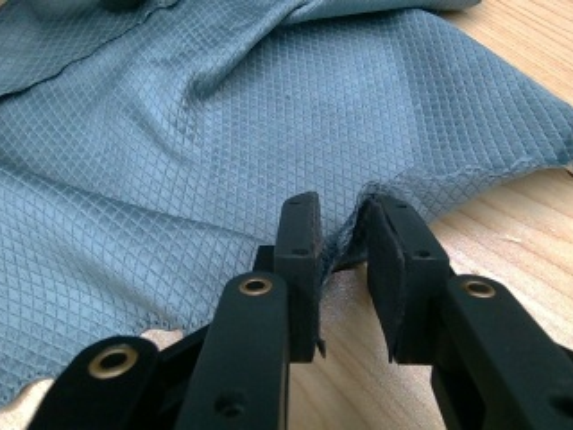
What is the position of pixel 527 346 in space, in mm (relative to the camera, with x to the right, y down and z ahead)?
(34, 19, 53)

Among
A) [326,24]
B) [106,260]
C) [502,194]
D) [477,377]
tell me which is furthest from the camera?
[326,24]

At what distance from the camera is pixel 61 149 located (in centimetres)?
11.9

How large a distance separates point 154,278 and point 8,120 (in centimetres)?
7.7

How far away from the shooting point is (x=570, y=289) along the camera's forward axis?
10.7 centimetres

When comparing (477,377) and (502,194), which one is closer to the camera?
(477,377)

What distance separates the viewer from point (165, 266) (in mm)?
95

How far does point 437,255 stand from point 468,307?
1.1cm

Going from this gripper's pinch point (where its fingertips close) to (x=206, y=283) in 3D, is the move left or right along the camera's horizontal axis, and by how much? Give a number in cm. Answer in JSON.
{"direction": "left", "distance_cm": 3.6}

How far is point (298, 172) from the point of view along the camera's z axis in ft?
0.357

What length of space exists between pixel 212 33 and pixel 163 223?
3.03 inches

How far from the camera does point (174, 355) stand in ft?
0.206

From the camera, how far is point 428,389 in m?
0.097

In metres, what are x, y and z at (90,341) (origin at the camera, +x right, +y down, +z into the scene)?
(-0.045, 0.029, 0.093)

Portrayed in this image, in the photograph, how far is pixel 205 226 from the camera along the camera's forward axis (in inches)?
3.94

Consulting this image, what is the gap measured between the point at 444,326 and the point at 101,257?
78 millimetres

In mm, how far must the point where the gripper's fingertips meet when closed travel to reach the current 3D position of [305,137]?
32

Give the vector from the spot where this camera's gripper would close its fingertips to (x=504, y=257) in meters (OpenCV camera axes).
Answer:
(0.048, 0.006, 0.000)

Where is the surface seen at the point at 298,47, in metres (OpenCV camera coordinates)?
(0.004, -0.062, 0.144)

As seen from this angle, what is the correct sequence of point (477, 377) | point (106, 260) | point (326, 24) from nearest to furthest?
1. point (477, 377)
2. point (106, 260)
3. point (326, 24)

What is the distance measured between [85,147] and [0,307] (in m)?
0.048

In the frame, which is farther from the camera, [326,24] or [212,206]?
[326,24]

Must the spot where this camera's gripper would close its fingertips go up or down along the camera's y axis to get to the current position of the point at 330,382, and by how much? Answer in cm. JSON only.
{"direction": "down", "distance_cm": 3.6}

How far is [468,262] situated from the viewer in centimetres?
11.1

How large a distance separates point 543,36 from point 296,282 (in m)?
0.156

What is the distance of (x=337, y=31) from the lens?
14.4cm

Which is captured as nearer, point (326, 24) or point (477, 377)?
point (477, 377)
